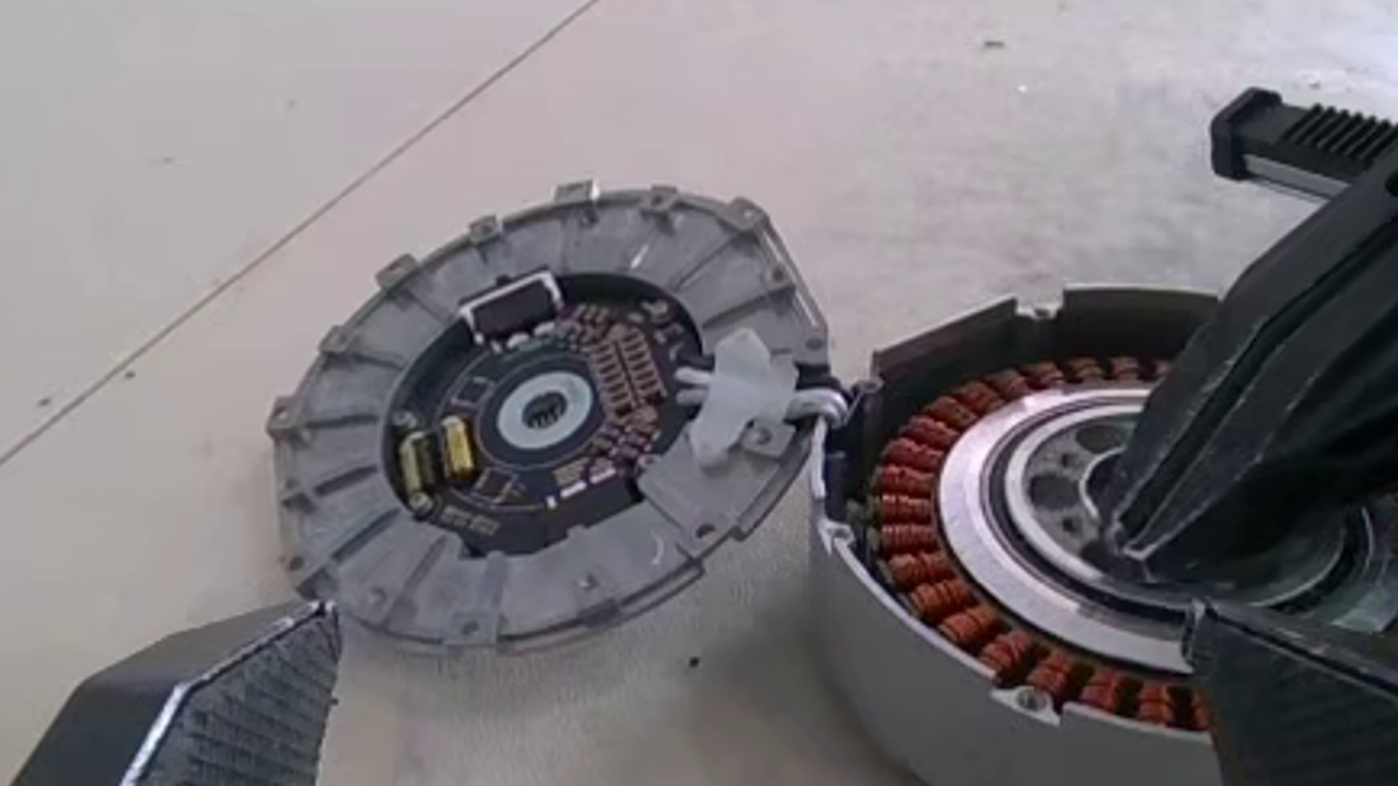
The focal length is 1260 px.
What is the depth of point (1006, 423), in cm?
17.8
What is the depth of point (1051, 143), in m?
0.30
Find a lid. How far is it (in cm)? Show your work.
Pixel: (504, 481)
Opposite edges: (285, 548), (808, 297)
Apparent span = √((808 - 285)² + (548 - 297)²) = 580 px
True span ≈ 8.8 cm
Distance from the camera = focal length × true span / apparent span = 1260 × 8.8 / 580 = 19.1 cm
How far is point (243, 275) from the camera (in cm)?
28.1
